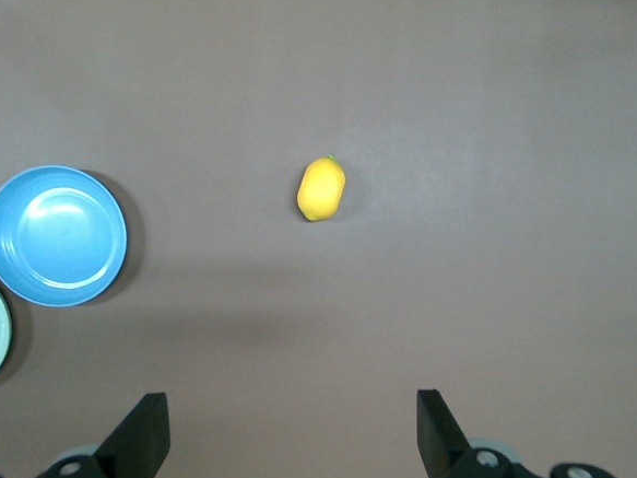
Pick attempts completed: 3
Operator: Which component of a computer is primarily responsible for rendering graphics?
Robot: The graphics processing unit (GPU)
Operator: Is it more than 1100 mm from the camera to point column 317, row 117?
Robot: No.
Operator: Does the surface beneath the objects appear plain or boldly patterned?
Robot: The surface appears plain, without any bold pattern.
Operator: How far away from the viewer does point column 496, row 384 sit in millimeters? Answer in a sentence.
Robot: From where the picture was taken, point column 496, row 384 is about 616 mm away.
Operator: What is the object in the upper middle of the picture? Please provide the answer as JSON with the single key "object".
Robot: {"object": "lemon"}
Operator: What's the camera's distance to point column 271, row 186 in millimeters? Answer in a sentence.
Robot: Relative to the camera, point column 271, row 186 sits at a depth of 603 mm.
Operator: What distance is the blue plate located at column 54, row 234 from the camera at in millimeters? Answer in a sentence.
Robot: The blue plate located at column 54, row 234 is at a depth of 599 mm.
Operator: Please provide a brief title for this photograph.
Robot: Tabletop Seen Between Gripper Fingers
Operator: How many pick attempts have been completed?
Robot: 3 pick attempts have been completed.
